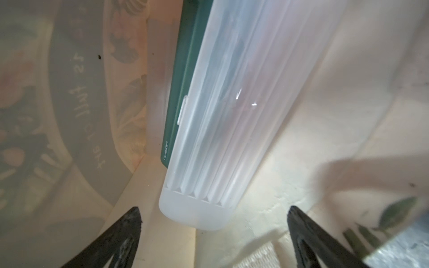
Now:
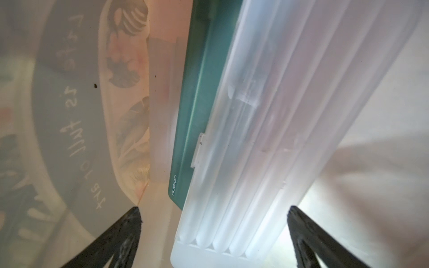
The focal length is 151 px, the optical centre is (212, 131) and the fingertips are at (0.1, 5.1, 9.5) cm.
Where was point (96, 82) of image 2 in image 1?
[100, 54]
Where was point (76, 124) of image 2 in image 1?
[82, 89]
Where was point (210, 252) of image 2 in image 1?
[191, 198]
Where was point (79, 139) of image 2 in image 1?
[84, 103]
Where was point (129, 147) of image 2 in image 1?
[128, 119]
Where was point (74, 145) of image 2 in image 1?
[80, 108]
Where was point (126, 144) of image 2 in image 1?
[124, 116]
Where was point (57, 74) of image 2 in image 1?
[69, 40]
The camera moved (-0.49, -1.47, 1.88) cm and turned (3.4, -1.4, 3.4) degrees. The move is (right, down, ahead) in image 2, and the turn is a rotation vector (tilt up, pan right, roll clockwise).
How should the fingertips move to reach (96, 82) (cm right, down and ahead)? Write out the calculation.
Same point in image 1: (100, 54)
Lens distortion: small, but non-square pixels can throw off triangulation
Estimated depth: about 12.5 cm
Right of the camera: about -9.6 cm
Down from the camera: about -3.7 cm
Offset = (right, down, depth) - fingertips = (-9.6, -3.7, 12.5) - (0.1, 5.1, 9.5) = (-9.7, -8.8, 3.0) cm
Would the fingertips close on that exact spot? no
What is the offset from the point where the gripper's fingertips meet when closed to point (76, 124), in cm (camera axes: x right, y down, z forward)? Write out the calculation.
Same point in image 1: (82, 89)
Lens distortion: small, but non-square pixels can throw off triangulation
Estimated depth: about 11.7 cm
Right of the camera = (x - centre x) * depth / focal length = (76 - 212) * 11.7 / 151 = -10.5 cm
Down from the camera = (y - centre y) * depth / focal length = (124 - 131) * 11.7 / 151 = -0.5 cm
Offset = (right, down, depth) - fingertips = (-10.5, -0.5, 11.7) - (0.1, 5.1, 9.5) = (-10.6, -5.6, 2.2) cm
Would the fingertips close on that exact spot? no
